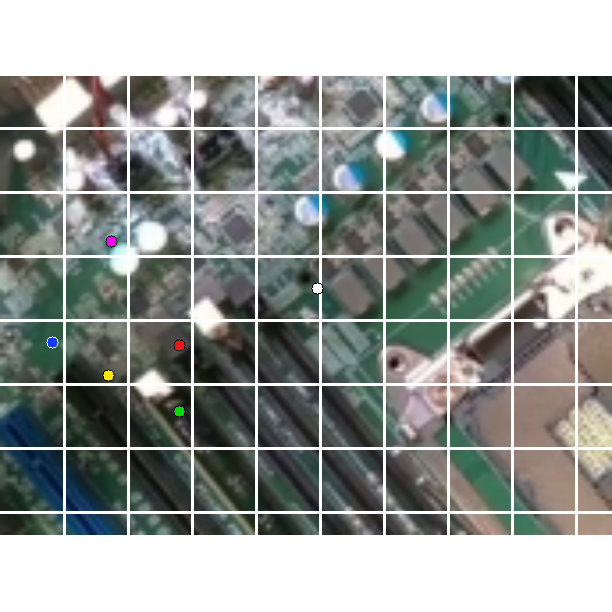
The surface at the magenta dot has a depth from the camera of 210 mm.
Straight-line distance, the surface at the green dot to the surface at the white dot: 48 mm.
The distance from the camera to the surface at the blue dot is 209 mm.
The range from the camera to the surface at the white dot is 208 mm.
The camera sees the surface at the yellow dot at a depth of 208 mm.
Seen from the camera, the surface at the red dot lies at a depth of 189 mm.
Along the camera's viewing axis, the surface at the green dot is 196 mm out.
